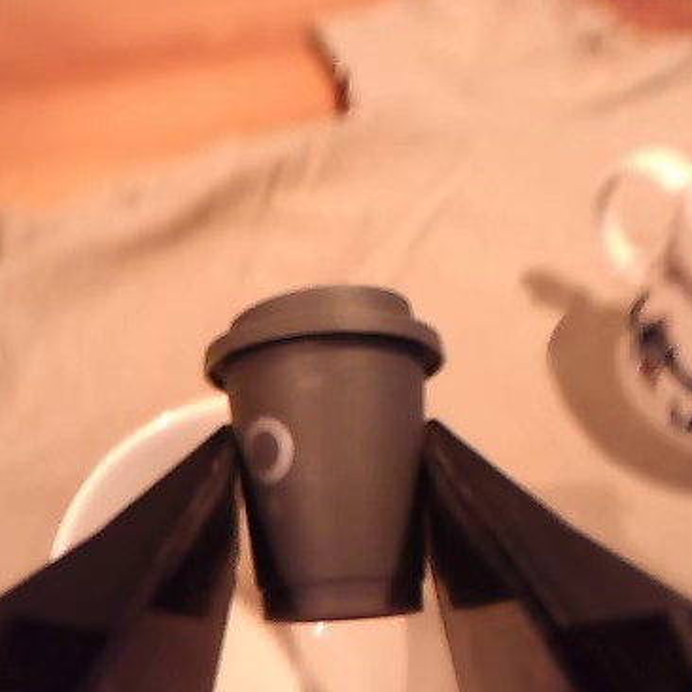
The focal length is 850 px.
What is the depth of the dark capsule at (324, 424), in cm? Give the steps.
Physical size ≈ 4.3 cm
Edges: (324, 286), (324, 621)
Apparent size = 621 − 286 = 335 px
Depth = focal length × physical size / apparent size = 850 × 4.3 / 335 = 10.9 cm
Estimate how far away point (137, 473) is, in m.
0.18
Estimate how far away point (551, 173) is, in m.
0.39
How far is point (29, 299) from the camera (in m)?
0.30
